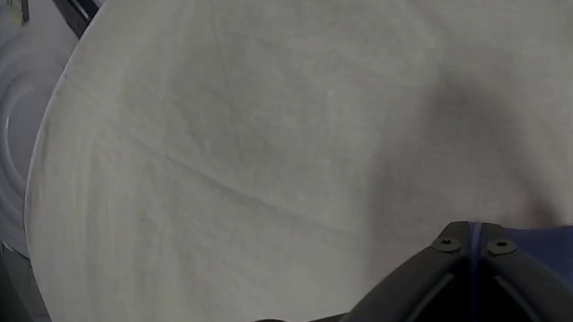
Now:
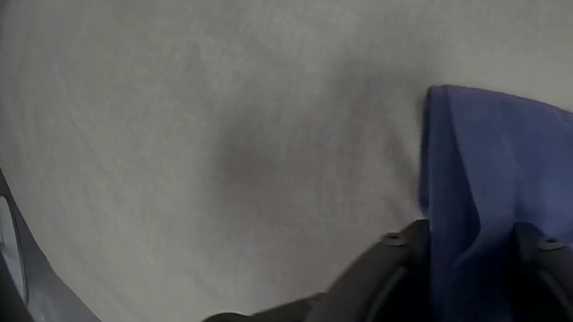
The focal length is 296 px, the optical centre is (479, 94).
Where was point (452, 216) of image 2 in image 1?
moved
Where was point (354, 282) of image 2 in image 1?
on the gripper
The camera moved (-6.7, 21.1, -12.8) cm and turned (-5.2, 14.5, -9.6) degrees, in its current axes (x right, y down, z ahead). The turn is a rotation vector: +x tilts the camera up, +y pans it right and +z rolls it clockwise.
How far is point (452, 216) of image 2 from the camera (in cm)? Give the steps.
In image 1: it moved, so can't triangulate
Depth ≈ 10.7 cm
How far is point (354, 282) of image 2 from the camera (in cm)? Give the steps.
In image 1: it moves with the camera, so can't triangulate
Depth ≈ 6.2 cm
